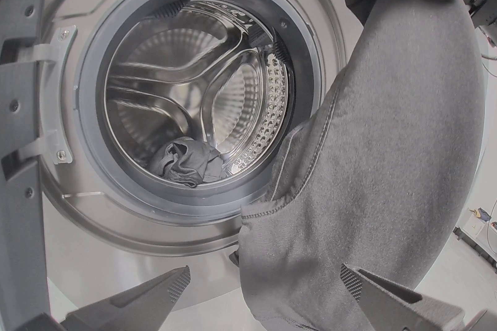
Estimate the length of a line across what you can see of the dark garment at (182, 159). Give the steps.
True size ~ 15.6 cm
Endpoints: (156, 151), (222, 172)
Size in the image = sqrt((222 - 156)**2 + (172 - 151)**2) = 69 px
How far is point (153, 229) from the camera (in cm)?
18.9
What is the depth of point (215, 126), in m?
0.462
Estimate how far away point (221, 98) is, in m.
0.425
